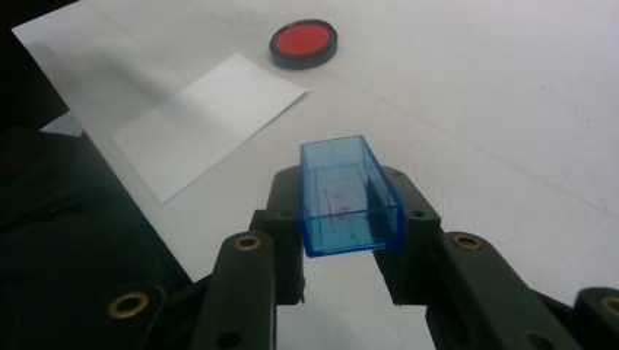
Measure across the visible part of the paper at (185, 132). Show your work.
Real size ≈ 14.8 cm
Endpoints: (137, 169), (267, 72)
Size in the image = √((267 − 137)² + (169 − 72)²) = 162 px
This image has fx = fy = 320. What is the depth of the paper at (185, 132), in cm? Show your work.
Distance from the camera = focal length × real size ÷ size in the image = 320 × 14.8 ÷ 162 = 29.2 cm
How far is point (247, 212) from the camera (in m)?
0.220
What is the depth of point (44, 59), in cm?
38.8
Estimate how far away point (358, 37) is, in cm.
32.8
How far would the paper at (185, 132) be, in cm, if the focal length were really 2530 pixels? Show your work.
Distance from the camera = focal length × real size ÷ size in the image = 2530 × 14.8 ÷ 162 = 231.1 cm
